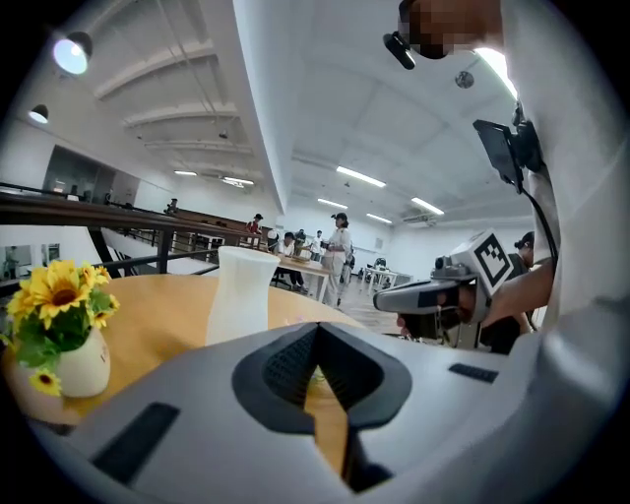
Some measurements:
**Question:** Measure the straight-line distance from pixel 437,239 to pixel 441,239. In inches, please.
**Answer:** 6.1

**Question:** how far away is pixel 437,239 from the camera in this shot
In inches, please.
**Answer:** 176.8

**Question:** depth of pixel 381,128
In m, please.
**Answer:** 2.317

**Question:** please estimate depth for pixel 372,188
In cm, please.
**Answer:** 471.4

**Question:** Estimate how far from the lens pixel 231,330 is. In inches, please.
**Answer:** 6.0

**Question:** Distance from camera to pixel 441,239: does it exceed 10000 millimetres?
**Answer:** No.

